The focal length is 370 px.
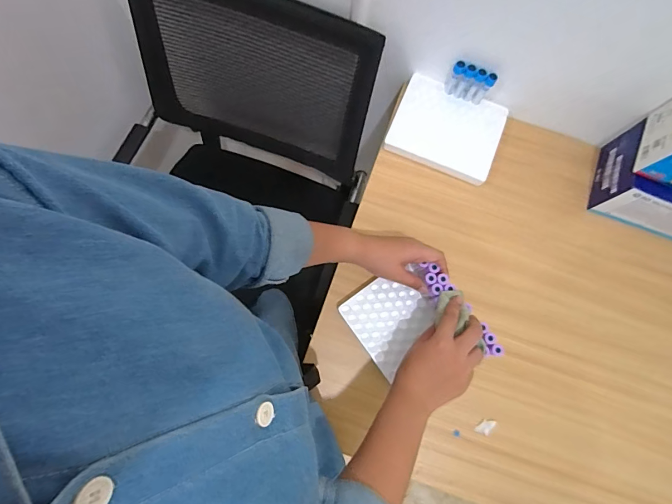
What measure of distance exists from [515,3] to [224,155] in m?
0.729

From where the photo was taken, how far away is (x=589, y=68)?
1.738ft

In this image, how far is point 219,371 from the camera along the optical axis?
0.764ft

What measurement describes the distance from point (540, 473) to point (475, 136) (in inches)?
20.00

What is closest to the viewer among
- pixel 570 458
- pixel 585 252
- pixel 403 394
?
pixel 403 394

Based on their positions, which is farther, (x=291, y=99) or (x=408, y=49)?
(x=291, y=99)

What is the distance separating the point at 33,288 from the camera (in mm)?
177

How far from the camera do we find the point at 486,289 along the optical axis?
576mm

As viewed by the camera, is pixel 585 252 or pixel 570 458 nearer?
pixel 570 458

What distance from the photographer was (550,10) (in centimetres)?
49.0

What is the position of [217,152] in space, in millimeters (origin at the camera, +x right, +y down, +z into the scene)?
(-315, -265, 981)

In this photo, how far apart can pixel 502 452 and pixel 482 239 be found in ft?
1.014

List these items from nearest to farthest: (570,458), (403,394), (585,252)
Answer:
(403,394)
(570,458)
(585,252)

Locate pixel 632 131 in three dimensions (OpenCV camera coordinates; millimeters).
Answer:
(451, -183, 558)

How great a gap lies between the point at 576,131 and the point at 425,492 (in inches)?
43.58

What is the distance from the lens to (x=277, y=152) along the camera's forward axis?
3.106ft

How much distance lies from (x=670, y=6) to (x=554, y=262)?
351mm

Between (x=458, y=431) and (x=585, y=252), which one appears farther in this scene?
(x=585, y=252)

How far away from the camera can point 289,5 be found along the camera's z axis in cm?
54.7

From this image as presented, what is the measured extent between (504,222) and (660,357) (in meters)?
0.297

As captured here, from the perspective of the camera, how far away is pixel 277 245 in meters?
0.407

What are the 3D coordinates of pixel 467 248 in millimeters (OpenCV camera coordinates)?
(209, -6, 587)

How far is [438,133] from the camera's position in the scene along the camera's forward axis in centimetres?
60.9
